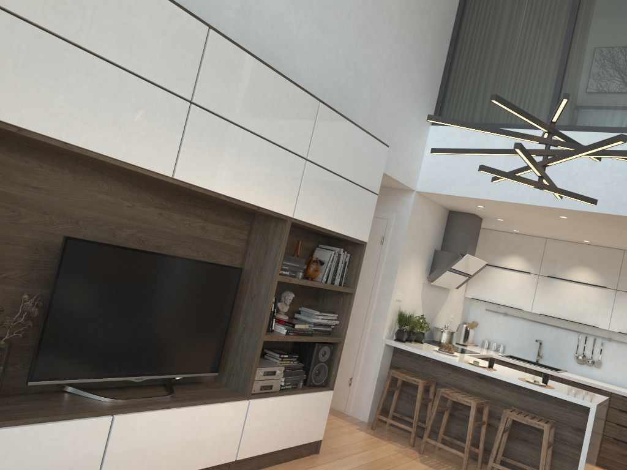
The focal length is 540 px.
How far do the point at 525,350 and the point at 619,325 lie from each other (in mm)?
1201

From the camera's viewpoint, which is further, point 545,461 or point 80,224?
point 545,461

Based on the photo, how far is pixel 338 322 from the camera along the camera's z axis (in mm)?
4288

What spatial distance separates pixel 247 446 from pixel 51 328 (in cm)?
155

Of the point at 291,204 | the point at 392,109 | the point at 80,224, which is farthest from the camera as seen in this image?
the point at 392,109

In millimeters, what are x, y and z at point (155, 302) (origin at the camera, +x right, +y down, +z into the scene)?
(-862, 368, 2957)

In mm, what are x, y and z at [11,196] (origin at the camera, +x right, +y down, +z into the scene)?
(-1336, -169, 2400)

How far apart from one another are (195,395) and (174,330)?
421mm

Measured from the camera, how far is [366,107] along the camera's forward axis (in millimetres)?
4607

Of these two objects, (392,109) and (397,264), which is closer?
(392,109)

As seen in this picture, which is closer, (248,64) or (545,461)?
(248,64)

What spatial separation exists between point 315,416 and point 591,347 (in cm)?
417

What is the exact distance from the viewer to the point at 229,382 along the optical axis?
352 centimetres

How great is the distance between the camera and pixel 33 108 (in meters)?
2.10

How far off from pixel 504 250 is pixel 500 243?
0.36ft

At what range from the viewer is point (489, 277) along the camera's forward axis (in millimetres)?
7085

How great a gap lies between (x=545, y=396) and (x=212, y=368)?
10.1ft

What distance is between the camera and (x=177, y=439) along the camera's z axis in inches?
117

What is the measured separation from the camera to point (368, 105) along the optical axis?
463cm

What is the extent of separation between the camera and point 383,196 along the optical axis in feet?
19.0

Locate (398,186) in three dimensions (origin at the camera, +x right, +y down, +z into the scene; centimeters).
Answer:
(87, -50, 560)

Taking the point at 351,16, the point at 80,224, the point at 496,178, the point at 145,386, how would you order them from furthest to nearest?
1. the point at 351,16
2. the point at 145,386
3. the point at 496,178
4. the point at 80,224

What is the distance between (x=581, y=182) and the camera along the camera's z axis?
4708 millimetres
